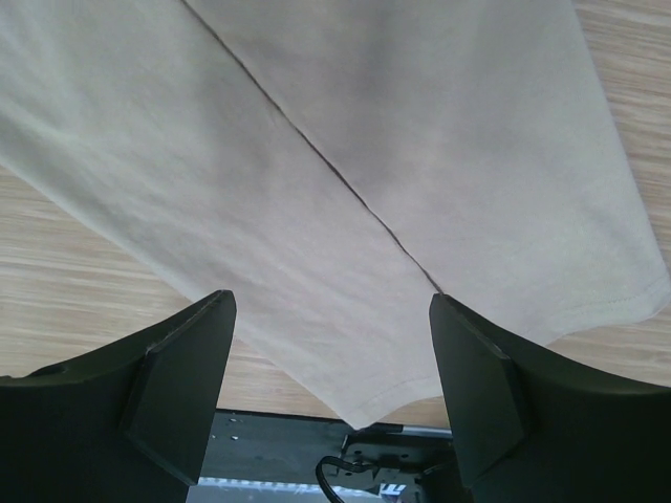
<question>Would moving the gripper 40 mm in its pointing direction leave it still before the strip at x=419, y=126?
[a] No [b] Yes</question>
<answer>b</answer>
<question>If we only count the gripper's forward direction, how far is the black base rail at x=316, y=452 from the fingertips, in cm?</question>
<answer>1.1 cm</answer>
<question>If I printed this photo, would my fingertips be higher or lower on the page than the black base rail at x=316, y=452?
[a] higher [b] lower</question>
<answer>a</answer>
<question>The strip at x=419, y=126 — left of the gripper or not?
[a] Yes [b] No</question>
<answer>b</answer>
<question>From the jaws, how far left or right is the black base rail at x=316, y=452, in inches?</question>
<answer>0.6 in to the left</answer>
